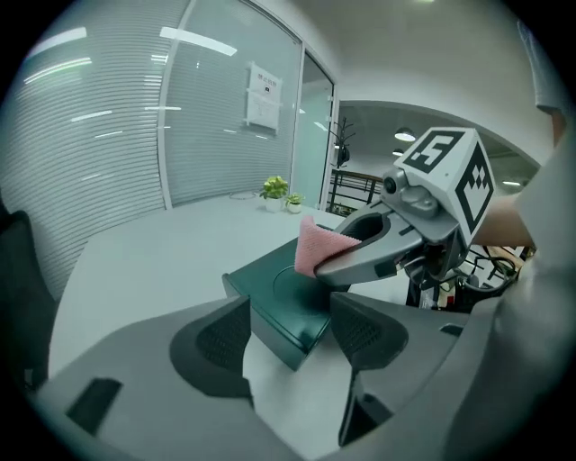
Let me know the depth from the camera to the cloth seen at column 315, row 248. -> 0.124 m.
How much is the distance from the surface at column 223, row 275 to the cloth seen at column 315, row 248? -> 0.122 m.
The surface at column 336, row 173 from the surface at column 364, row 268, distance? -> 2.275 m.
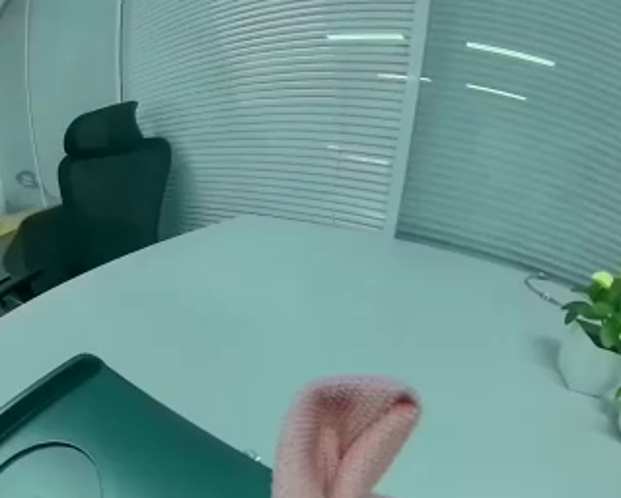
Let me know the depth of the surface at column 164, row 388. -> 0.231 m.
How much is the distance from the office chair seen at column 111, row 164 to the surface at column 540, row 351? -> 1.275 m.
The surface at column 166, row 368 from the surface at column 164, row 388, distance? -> 0.028 m.
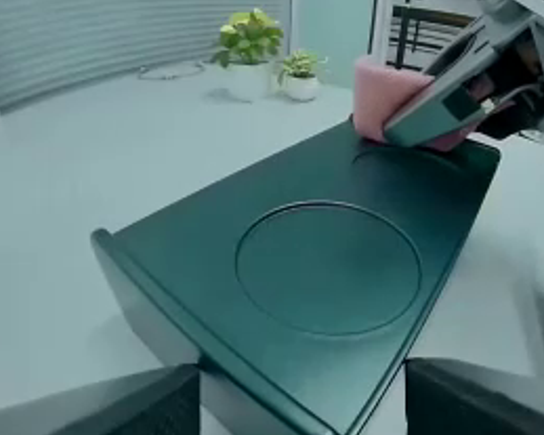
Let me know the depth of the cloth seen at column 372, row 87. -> 0.204 m.
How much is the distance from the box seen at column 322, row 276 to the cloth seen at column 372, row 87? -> 0.147 m.
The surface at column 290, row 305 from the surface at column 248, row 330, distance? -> 0.018 m.
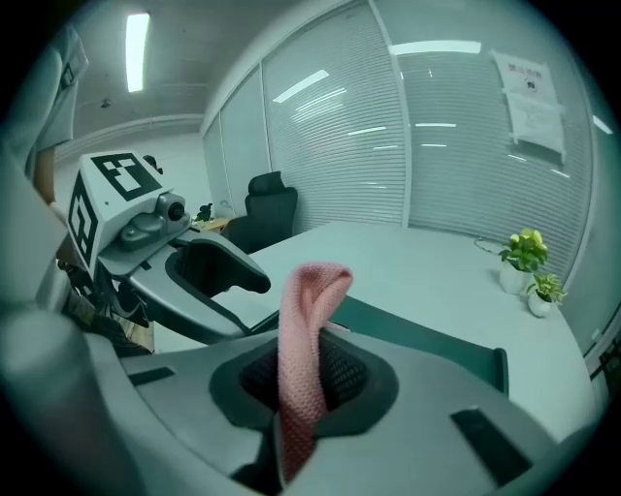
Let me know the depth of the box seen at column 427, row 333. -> 0.117 m.
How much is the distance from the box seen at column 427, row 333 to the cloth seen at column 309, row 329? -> 0.132 m.
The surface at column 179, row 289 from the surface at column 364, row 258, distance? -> 0.433 m.
